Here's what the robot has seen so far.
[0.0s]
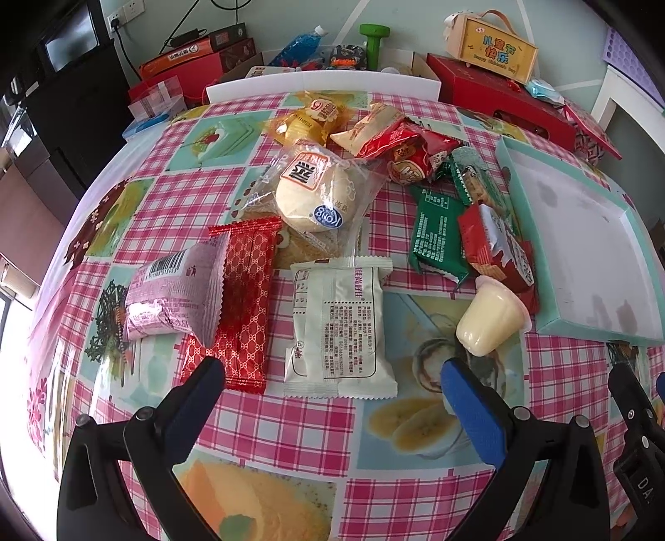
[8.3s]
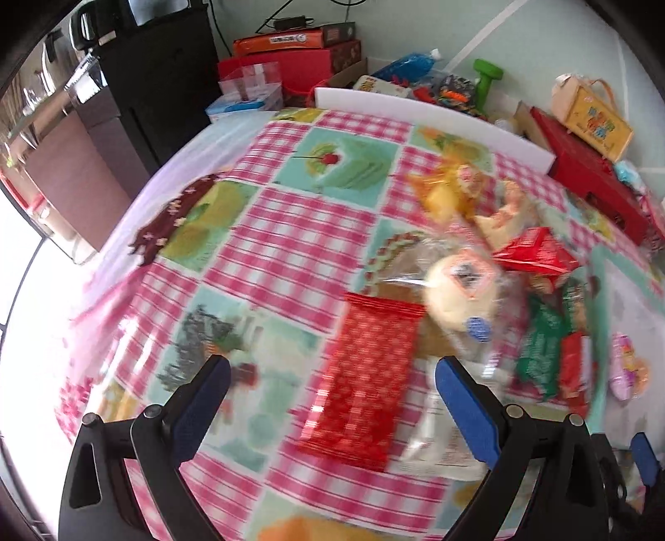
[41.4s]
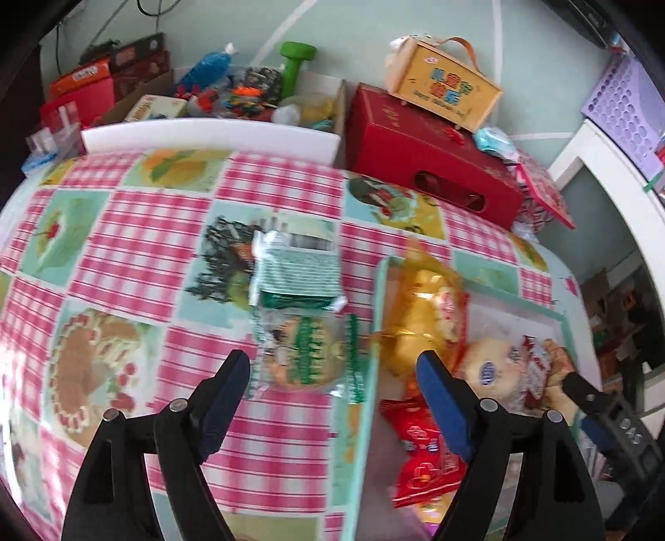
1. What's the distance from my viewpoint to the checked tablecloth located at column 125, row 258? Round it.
approx. 0.17 meters
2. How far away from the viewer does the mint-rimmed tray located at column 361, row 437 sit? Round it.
approx. 0.14 meters
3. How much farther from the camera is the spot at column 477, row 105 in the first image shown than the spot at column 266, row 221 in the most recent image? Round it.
0.11 meters
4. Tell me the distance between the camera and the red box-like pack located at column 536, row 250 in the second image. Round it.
approx. 0.15 meters
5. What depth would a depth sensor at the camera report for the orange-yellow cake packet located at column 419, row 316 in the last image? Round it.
approx. 0.16 meters
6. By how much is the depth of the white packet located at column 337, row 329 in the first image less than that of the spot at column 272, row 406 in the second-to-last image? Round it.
0.02 meters
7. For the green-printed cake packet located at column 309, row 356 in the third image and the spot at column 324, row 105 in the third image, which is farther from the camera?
the spot at column 324, row 105 in the third image
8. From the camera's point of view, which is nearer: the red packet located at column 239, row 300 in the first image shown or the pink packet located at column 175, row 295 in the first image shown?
the pink packet
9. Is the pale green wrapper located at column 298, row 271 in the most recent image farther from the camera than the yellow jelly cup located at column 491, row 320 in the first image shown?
yes
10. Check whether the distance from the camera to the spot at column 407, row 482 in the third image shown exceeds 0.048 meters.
yes
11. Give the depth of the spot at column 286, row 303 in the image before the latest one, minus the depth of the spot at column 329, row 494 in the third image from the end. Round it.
0.08 meters
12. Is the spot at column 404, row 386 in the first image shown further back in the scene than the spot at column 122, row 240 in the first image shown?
no
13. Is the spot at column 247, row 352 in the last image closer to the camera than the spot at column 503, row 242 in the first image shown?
no
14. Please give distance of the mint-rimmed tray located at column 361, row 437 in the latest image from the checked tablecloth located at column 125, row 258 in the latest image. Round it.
approx. 0.23 meters
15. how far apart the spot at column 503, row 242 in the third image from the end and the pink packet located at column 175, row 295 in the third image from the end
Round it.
approx. 0.19 meters
